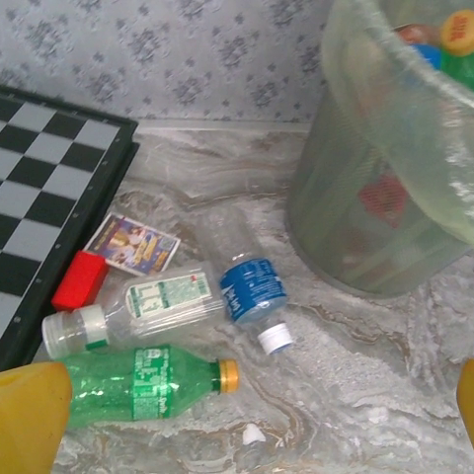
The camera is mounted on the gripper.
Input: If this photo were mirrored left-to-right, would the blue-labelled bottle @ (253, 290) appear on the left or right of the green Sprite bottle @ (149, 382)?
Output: Left.
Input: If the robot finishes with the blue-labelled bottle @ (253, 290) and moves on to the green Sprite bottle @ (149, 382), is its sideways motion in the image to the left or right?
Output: Left.
